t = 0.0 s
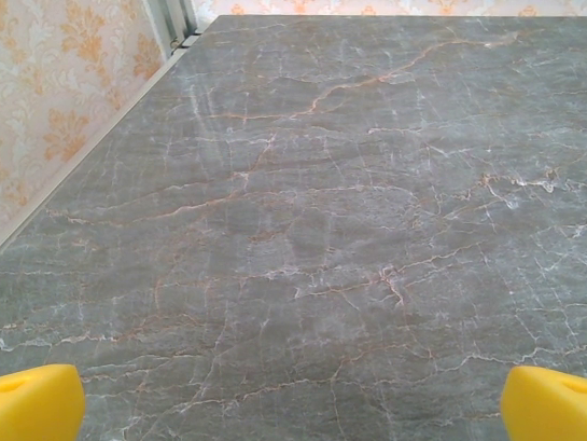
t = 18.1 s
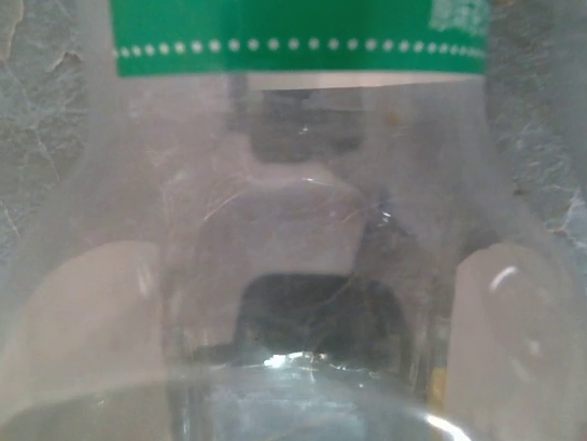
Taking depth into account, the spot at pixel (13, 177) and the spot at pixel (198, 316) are 50 millimetres apart.
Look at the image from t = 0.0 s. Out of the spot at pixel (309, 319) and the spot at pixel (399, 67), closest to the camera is the spot at pixel (309, 319).
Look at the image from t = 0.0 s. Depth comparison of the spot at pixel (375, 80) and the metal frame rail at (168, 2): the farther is the metal frame rail at (168, 2).
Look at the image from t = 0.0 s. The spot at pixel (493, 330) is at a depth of 181 millimetres.
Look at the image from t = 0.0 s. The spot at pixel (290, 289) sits 207 millimetres from the camera.
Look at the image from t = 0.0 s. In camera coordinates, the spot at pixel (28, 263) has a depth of 238 millimetres.
